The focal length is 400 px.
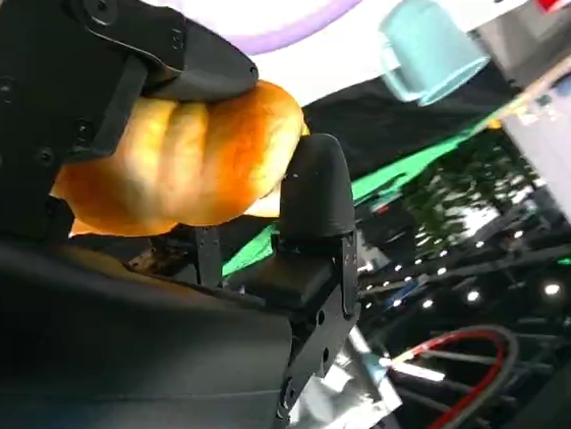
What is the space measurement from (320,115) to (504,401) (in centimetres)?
385.2

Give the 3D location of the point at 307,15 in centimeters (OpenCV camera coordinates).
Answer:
(1.7, -14.9, 29.7)

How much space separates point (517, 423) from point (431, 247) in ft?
5.516

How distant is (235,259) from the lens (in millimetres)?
819

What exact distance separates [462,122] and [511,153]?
3328 millimetres

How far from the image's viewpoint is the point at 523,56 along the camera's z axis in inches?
69.19

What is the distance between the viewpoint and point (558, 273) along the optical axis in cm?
418.7

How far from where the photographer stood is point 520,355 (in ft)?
12.270

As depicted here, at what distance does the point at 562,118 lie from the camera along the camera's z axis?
212.0 cm

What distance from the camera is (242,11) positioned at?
0.259 metres

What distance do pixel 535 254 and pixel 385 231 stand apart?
2.251m

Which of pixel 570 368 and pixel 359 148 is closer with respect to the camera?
pixel 359 148

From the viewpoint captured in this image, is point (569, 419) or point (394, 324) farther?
point (394, 324)

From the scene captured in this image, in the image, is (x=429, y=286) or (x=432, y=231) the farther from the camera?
(x=429, y=286)

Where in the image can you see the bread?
(183, 159)

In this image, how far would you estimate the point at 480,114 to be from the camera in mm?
965

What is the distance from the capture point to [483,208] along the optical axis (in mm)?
4107

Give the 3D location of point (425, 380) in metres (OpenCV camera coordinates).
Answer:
(1.605, 1.901, 4.479)
